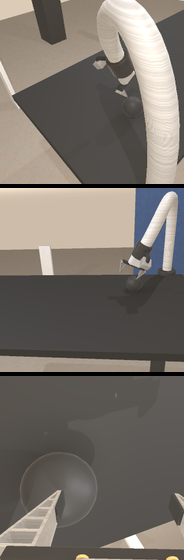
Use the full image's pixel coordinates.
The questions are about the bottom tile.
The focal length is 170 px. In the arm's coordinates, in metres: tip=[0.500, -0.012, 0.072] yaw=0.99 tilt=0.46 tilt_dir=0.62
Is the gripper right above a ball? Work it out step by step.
Ball: at (62, 479)
Where the gripper would land: (79, 442)
Error right in the picture ≈ -0.030 m
Error up in the picture ≈ 0.002 m
Picture right, in the arm's axes = (cos(yaw), sin(yaw)) = (cos(0.99), sin(0.99)) = (0.549, 0.836)
Picture up, in the arm's axes = (-sin(yaw), cos(yaw)) = (-0.836, 0.549)
Move = error right · picture right + error up · picture up = -0.030 · (0.549, 0.836) + 0.002 · (-0.836, 0.549) = (-0.018, -0.024) m
Goal = tip + move = (0.500, -0.012) + (-0.018, -0.024) = (0.482, -0.036) m
Distance to move = √((-0.018)² + (-0.024)²) = 0.030 m
Lined up (within 0.02 m)? 0.030 ≥ 0.02, so no
